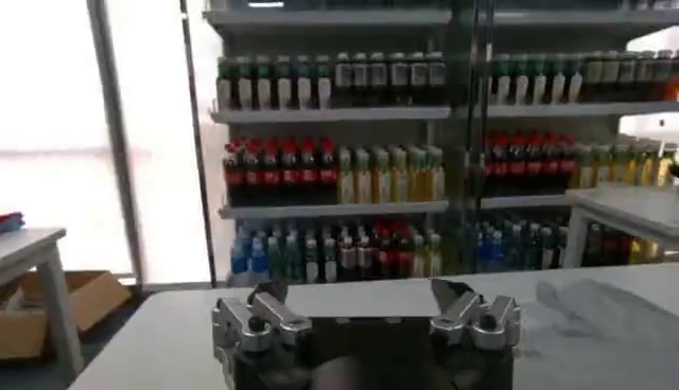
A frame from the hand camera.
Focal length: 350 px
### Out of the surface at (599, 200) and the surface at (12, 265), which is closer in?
the surface at (12, 265)

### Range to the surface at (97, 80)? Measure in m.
1.79 metres

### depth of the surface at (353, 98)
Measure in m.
1.33 metres

